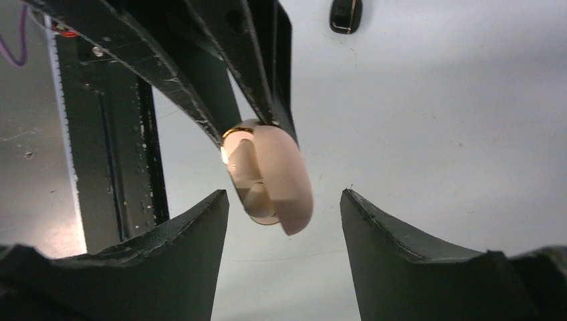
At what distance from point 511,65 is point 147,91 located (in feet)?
1.786

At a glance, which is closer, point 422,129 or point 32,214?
point 422,129

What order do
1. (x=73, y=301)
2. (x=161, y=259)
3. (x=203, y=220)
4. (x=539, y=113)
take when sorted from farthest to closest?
(x=539, y=113), (x=203, y=220), (x=161, y=259), (x=73, y=301)

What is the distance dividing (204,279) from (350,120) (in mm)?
366

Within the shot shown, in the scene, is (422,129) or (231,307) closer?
(422,129)

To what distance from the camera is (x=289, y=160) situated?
11.7 cm

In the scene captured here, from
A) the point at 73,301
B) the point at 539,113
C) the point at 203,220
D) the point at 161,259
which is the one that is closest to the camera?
the point at 73,301

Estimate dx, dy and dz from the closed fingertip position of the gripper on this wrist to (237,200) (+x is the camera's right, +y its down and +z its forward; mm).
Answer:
(-75, 44, 300)

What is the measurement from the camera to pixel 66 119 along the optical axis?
44.3cm

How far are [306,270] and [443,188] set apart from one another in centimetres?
24.5

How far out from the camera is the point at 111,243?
455mm

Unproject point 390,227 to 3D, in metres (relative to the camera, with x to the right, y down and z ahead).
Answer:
(0.034, 0.021, 0.093)

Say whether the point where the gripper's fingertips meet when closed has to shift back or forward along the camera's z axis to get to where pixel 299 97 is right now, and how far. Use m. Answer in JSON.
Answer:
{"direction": "forward", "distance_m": 0.282}

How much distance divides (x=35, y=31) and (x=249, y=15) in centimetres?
51.4

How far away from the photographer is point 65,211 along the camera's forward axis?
1.496 ft

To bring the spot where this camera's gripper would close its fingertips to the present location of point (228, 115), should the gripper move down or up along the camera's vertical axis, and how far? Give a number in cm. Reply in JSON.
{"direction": "up", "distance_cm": 4.2}

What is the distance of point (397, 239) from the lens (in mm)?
82

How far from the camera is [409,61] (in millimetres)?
420

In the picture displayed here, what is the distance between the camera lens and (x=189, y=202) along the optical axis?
45.1cm

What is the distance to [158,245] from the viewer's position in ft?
0.247

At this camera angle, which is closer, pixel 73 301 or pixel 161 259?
pixel 73 301

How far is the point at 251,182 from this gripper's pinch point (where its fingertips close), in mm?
25

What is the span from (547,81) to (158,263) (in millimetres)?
556

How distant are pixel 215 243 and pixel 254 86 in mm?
68

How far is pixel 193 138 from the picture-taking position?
442 millimetres

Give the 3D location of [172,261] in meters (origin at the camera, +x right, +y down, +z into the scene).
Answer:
(-0.029, 0.026, 0.074)

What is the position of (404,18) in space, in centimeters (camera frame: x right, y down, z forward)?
(17.2, -20.8, 41.5)
